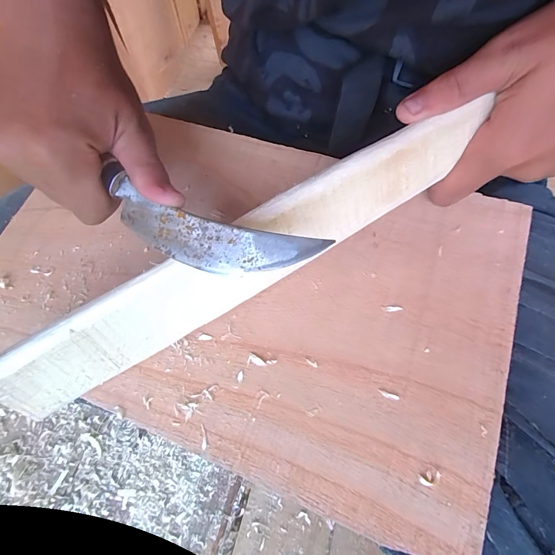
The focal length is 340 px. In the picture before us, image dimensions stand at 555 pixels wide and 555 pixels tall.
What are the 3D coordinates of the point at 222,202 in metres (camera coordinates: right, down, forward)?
(-0.039, -0.053, 0.234)

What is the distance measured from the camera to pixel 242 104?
1.032 ft

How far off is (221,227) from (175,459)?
1.038 ft

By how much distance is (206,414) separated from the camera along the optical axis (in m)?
0.184

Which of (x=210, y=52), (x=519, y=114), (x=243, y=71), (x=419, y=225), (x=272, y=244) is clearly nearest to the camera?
(x=272, y=244)

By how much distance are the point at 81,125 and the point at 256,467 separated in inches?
7.31

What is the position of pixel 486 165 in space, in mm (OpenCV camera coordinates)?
(110, -60, 190)

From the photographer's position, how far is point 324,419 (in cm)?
18.2

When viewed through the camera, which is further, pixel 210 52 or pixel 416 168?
pixel 210 52

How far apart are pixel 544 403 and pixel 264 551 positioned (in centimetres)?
28.8

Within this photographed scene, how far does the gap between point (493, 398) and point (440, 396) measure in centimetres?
2.5

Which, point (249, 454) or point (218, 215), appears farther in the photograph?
point (218, 215)

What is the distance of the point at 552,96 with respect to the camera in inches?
6.57

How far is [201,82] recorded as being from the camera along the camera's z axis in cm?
61.5

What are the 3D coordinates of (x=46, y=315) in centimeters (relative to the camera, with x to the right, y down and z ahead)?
(-14.6, 2.3, 20.6)

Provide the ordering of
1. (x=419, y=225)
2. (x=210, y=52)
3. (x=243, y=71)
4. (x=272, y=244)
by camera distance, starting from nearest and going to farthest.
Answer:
(x=272, y=244) < (x=419, y=225) < (x=243, y=71) < (x=210, y=52)

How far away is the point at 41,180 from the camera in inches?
6.36

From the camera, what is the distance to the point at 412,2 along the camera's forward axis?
19.2 cm

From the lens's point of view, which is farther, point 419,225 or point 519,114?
point 419,225

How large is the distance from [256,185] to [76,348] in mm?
150

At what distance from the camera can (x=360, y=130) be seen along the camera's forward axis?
0.245m

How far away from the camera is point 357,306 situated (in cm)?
20.4

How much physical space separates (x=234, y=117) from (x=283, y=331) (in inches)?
8.53
